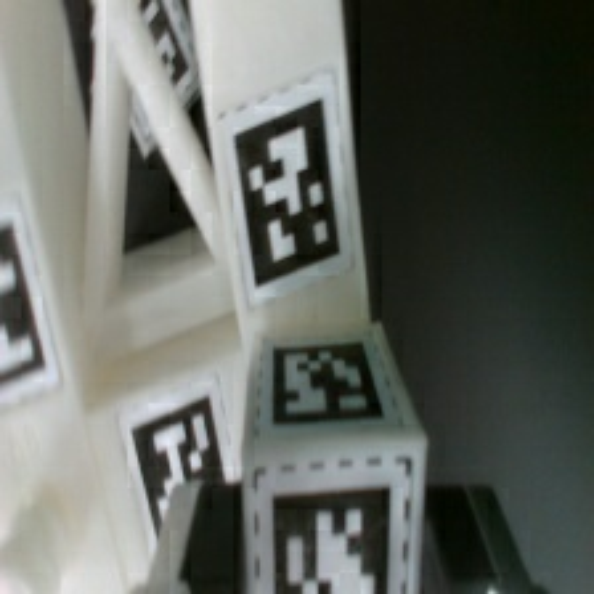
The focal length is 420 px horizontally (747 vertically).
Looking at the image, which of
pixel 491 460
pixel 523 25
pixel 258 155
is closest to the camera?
pixel 258 155

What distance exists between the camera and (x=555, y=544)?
23.3 centimetres

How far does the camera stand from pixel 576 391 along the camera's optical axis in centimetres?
21.7

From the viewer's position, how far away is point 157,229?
192 mm

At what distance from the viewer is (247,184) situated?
10.7cm

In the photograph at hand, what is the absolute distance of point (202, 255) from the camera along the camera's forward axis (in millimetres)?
121

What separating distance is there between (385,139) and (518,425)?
11.2 centimetres

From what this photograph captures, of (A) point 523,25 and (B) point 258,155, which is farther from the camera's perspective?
(A) point 523,25

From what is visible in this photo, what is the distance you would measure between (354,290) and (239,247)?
3.1 centimetres

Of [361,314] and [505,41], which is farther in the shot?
[505,41]

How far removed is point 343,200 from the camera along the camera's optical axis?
0.109m

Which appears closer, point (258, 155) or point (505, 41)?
point (258, 155)

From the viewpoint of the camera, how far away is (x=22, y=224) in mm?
103

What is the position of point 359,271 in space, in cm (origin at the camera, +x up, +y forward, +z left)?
(0.3, 11.2, -1.6)

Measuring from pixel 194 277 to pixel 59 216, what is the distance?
3.6cm

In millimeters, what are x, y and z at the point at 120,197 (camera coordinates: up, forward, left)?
(15, 118, 51)

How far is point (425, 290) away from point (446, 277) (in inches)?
0.42

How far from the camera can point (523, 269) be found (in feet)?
0.672

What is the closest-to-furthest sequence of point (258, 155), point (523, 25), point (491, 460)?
point (258, 155) < point (523, 25) < point (491, 460)

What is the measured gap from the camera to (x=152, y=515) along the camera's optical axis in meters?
0.118

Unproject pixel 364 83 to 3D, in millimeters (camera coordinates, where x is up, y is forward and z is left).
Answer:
(52, 186, -28)

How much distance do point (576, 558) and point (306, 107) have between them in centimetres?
23.0
